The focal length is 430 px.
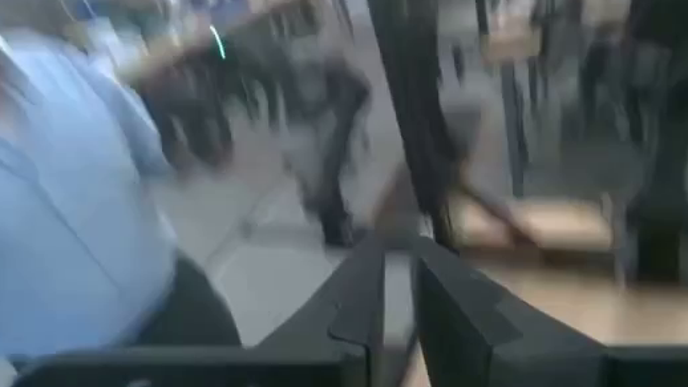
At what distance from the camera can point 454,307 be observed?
0.074m

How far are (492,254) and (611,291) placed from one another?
22.2cm

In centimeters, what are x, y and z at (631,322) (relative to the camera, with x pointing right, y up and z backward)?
(45.5, -20.4, -67.4)

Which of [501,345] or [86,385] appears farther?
[501,345]

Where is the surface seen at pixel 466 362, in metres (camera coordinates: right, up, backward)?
(0.020, -0.027, -0.069)

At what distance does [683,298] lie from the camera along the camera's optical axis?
0.681 metres

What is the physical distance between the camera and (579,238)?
0.838m

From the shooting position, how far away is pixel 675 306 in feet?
2.212

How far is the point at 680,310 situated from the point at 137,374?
2.788 feet

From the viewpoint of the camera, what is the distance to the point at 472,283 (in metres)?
0.078

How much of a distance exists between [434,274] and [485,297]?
1.3 centimetres

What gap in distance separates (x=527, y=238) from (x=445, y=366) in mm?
856

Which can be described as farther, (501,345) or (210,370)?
(501,345)

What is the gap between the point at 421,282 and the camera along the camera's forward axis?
93 mm

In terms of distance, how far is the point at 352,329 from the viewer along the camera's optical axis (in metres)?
0.064

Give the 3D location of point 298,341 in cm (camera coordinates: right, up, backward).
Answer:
(-0.6, -2.1, -6.1)

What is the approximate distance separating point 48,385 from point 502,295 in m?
0.063

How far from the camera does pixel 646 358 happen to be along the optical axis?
0.036 meters

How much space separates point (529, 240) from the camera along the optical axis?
85.6cm
